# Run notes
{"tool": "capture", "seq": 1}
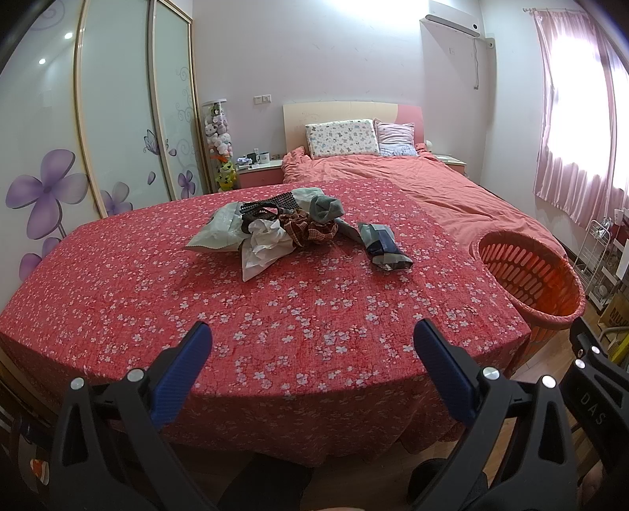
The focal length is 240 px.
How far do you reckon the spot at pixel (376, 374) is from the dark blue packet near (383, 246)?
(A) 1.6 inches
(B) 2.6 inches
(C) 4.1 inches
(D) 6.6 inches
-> (D)
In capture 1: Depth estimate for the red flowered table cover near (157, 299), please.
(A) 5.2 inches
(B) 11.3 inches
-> (B)
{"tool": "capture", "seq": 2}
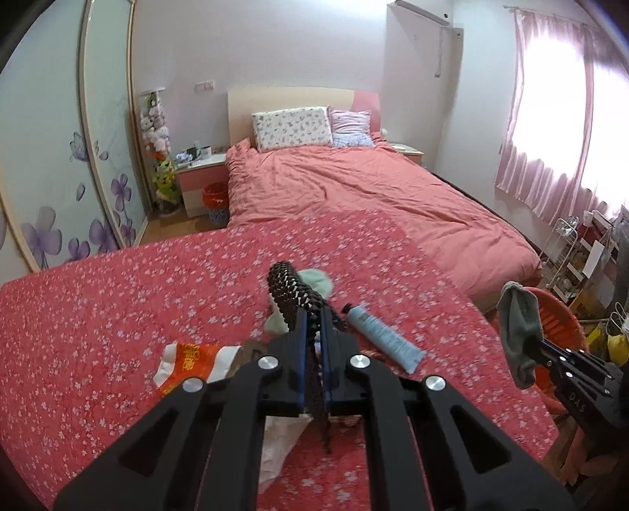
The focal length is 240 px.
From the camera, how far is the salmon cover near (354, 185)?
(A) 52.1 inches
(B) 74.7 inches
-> (A)
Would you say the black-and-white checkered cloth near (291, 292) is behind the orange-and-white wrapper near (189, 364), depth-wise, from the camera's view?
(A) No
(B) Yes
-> (A)
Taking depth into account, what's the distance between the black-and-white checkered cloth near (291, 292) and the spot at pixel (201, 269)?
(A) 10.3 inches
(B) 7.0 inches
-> (A)
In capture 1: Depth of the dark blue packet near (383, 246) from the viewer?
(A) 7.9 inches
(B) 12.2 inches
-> (B)
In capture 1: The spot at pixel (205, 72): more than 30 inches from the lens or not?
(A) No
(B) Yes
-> (B)
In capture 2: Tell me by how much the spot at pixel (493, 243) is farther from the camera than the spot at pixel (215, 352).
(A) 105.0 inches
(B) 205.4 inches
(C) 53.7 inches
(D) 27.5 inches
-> (D)
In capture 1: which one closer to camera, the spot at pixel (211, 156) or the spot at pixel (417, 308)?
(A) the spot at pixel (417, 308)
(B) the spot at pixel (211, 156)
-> (A)
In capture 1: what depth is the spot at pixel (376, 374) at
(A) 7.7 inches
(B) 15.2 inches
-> (A)
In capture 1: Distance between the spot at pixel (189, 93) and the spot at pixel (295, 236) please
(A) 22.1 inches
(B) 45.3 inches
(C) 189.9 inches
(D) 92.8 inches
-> (D)
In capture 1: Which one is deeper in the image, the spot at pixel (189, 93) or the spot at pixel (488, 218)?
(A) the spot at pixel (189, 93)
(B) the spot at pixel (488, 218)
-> (A)
